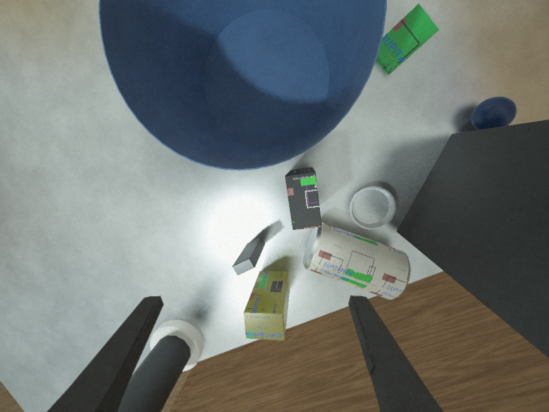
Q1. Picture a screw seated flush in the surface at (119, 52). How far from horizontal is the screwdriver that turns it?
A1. approx. 1 deg

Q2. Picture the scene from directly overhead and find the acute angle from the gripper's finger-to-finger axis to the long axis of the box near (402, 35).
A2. approx. 42 deg

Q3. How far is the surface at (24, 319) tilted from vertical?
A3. approx. 90 deg

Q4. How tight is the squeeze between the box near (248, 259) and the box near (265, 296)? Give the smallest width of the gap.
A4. approx. 3.5 centimeters

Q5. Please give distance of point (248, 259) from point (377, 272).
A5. approx. 15.5 centimeters

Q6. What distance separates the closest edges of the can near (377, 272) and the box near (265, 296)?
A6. approx. 3.5 centimeters

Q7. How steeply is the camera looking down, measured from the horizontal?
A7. approx. 76 deg

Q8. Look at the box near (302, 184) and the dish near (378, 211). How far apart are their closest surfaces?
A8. approx. 4.3 centimeters

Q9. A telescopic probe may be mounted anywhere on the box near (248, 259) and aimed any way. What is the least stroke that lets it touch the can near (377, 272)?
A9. approx. 5.9 centimeters

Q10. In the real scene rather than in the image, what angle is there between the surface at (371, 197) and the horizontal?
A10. approx. 0 deg

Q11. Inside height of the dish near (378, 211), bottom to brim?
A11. approx. 1.1 centimeters

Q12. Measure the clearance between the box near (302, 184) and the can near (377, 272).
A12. approx. 1.5 centimeters

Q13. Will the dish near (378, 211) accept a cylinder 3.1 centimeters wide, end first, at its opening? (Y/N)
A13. Y

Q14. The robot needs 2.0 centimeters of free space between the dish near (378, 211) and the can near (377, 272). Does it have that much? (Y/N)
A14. N

